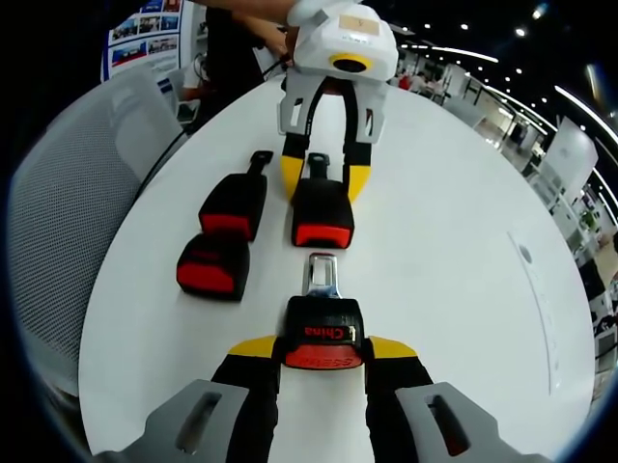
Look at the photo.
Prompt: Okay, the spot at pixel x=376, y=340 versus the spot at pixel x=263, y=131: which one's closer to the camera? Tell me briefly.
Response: The nearer one is the spot at pixel x=376, y=340.

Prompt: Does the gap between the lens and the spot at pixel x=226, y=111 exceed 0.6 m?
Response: no

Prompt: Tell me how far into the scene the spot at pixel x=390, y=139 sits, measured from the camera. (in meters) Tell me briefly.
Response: The camera is 0.369 m from the spot at pixel x=390, y=139.

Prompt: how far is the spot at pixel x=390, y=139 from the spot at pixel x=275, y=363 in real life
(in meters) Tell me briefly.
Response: ~0.427 m

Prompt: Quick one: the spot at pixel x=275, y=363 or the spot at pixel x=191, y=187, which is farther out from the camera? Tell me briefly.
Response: The spot at pixel x=191, y=187 is more distant.

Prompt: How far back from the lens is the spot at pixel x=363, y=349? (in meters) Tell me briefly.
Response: It's 0.103 m away.

